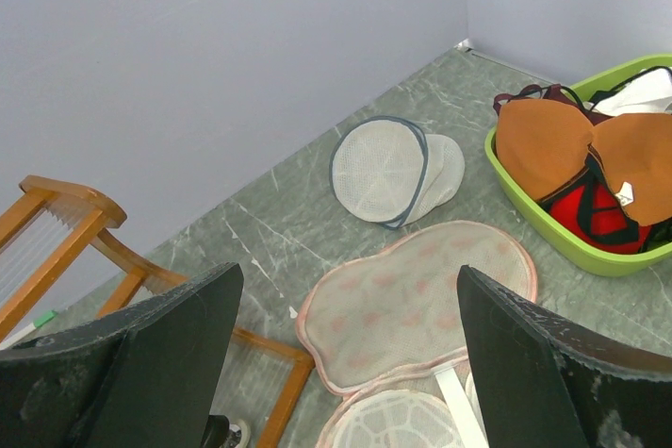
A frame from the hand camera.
the green basket @ (609,264) forward separation from the gripper tips along the approach axis (mm)	168
the green basket @ (609,264) lateral offset from the gripper axis (mm)	right: 273
